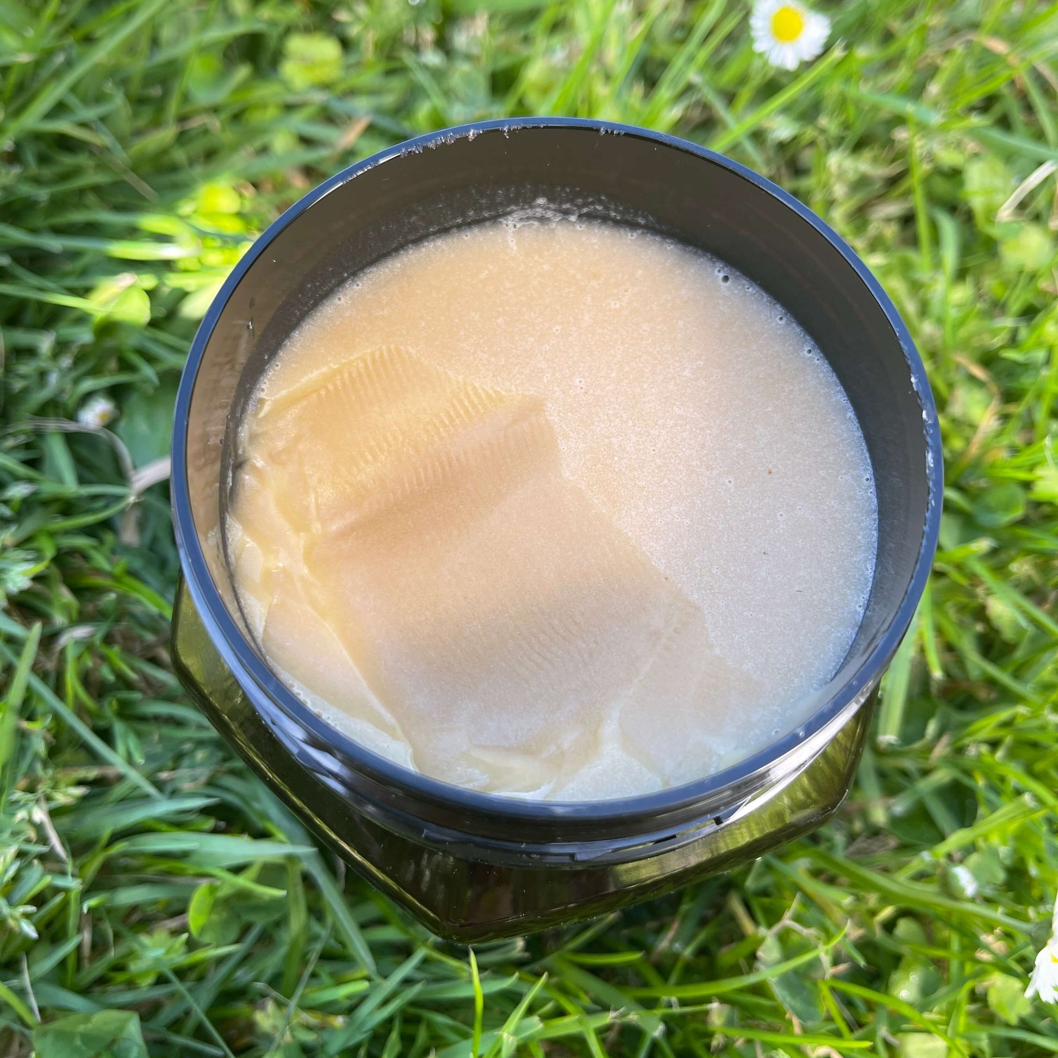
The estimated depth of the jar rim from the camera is 12.9 cm.
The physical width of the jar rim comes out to 7.1 cm.
